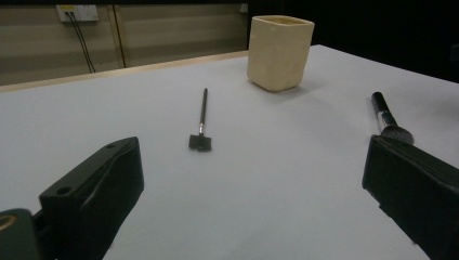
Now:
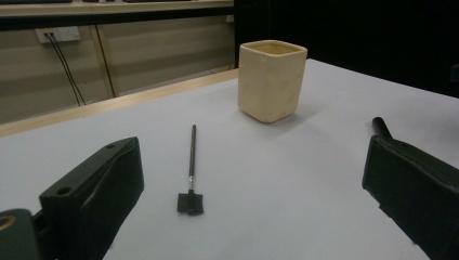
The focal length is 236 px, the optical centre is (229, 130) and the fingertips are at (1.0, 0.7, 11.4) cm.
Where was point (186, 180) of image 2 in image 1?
[196, 126]
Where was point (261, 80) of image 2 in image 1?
[270, 49]
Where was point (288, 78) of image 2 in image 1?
[295, 48]
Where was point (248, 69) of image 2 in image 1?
[259, 39]
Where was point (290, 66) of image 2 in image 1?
[297, 36]
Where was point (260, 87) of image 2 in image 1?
[268, 55]
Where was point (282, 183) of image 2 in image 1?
[283, 136]
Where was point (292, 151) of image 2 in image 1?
[295, 114]
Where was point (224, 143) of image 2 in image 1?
[233, 104]
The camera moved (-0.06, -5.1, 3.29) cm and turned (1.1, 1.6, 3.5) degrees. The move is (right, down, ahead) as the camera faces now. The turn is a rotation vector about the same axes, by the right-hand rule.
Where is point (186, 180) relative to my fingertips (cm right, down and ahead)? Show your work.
Same point in image 1: (196, 126)
Lens distortion: small
Without the rotation = (196, 126) rotated by (-1.1, -1.6, -3.5) degrees = (189, 133)
Disparity in y = 133 - 180 = -47 px
Pixels from centre = 133 - 130 = 3 px
Depth = (focal length * move down - pixels from centre * move ahead) / disparity = (236 * (-5.1) - 3 * 3.29) / (-47) = (-1203.6 - 9.87) / (-47) = -1213.47 / (-47) = 25.8 cm
Right of the camera = (x - centre x) * depth / focal length = (186 - 229) * 25.8 / 236 = -4.7 cm
Down from the camera = (y - centre y) * depth / focal length = (180 - 130) * 25.8 / 236 = 5.5 cm
Offset = (right, down, depth) - fingertips = (-4.7, 5.5, 25.8) - (1.0, 0.7, 11.4) = (-5.7, 4.8, 14.4) cm
If I closed now, would that point be between the fingertips? no
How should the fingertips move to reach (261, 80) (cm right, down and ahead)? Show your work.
Same point in image 1: (270, 49)
Lens distortion: small
Without the rotation = (270, 49) rotated by (-1.1, -1.6, -3.5) degrees = (258, 52)
Disparity in y = 52 - 80 = -28 px
Pixels from centre = 52 - 130 = -78 px
Depth = (focal length * move down - pixels from centre * move ahead) / disparity = (236 * (-5.1) - (-78) * 3.29) / (-28) = (-1203.6 - (-256.62)) / (-28) = -946.98 / (-28) = 33.8 cm
Right of the camera = (x - centre x) * depth / focal length = (261 - 229) * 33.8 / 236 = 4.6 cm
Down from the camera = (y - centre y) * depth / focal length = (80 - 130) * 33.8 / 236 = -7.2 cm
Offset = (right, down, depth) - fingertips = (4.6, -7.2, 33.8) - (1.0, 0.7, 11.4) = (3.6, -7.9, 22.4) cm
If I closed now, would that point be between the fingertips? no
